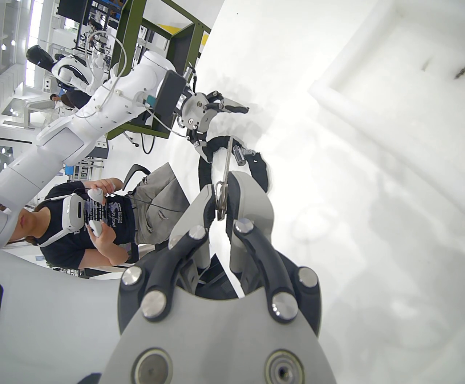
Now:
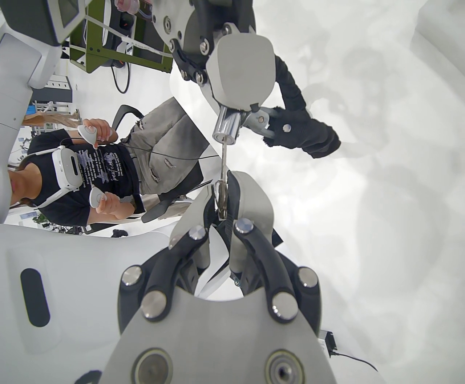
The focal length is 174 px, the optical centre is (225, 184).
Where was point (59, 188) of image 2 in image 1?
[61, 228]
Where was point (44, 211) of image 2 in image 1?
[44, 250]
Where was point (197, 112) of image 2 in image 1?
[181, 171]
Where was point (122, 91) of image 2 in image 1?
[147, 152]
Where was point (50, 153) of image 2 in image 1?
[62, 199]
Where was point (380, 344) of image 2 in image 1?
out of view
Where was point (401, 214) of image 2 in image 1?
[333, 270]
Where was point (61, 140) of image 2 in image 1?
[75, 189]
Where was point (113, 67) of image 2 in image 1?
[142, 134]
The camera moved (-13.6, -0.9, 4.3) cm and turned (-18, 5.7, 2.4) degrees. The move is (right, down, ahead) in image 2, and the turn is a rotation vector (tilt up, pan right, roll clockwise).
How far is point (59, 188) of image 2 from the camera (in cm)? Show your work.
Same point in image 1: (61, 228)
Lens distortion: too large to triangulate
Estimated depth ≈ 61.9 cm
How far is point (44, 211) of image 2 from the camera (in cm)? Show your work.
Same point in image 1: (44, 250)
Lens distortion: too large to triangulate
Estimated depth ≈ 62.3 cm
